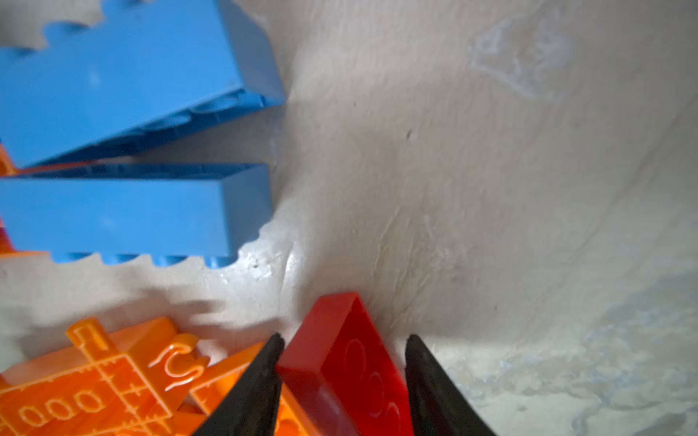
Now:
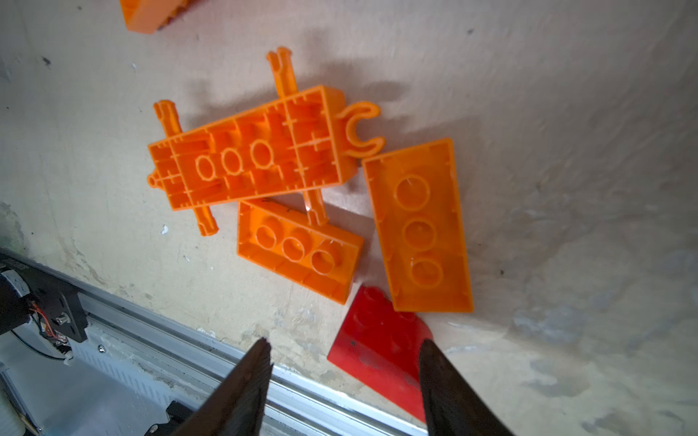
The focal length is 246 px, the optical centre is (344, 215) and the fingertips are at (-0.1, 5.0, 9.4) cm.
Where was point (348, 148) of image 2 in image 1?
[172, 382]
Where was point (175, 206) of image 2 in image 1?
out of view
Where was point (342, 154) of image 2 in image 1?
[166, 390]
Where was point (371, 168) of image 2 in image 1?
[200, 393]
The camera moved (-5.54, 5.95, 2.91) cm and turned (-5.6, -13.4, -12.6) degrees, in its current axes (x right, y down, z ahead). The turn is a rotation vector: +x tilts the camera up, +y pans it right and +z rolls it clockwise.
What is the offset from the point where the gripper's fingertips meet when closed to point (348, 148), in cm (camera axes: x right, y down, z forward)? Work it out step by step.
Match in image 1: (172, 382)
Lens distortion: small, but non-square pixels can throw off triangulation
Depth ≈ 8.9 cm
Right of the camera = (x − centre x) × depth / focal length = (348 − 344) × 8.9 / 246 = 0.1 cm
Down from the camera = (y − centre y) × depth / focal length = (148 − 215) × 8.9 / 246 = -2.4 cm
Offset = (right, down, depth) − fingertips = (0.1, -2.4, 8.9) − (-0.1, 5.0, 9.4) = (0.2, -7.4, -0.5) cm
If I closed now, would that point be between the fingertips? no
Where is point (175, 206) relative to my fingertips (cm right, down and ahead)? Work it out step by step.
Match in image 1: out of view, so can't triangulate
Depth ≈ 12.4 cm
Right of the camera = (x − centre x) × depth / focal length = (175 − 344) × 12.4 / 246 = -8.5 cm
Down from the camera = (y − centre y) × depth / focal length = (206 − 215) × 12.4 / 246 = -0.5 cm
Offset = (right, down, depth) − fingertips = (-8.5, -0.5, 12.4) − (-0.1, 5.0, 9.4) = (-8.4, -5.5, 3.0) cm
If I closed now, would that point be between the fingertips? no
